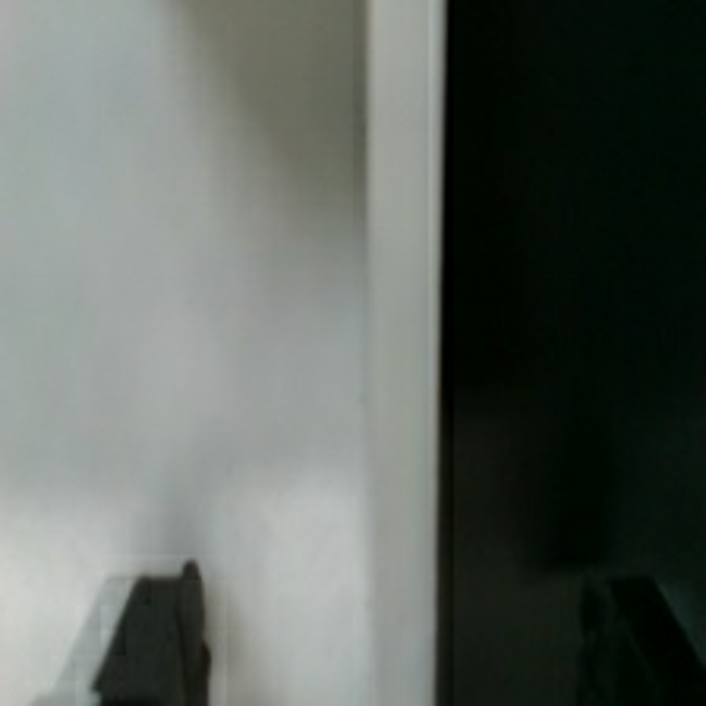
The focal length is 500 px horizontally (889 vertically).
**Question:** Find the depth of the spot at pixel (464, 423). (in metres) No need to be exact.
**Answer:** Its depth is about 0.09 m.

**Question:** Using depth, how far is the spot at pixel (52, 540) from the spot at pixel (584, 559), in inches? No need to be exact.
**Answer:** Just about 4 in.

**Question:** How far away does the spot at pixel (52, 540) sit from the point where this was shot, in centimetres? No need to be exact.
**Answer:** Close to 9 cm.

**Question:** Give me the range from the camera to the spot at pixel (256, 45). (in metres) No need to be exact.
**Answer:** Looks like 0.07 m.

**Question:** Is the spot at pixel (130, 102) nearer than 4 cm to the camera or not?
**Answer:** no

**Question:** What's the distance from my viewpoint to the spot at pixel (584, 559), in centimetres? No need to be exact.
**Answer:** 9 cm from the camera.

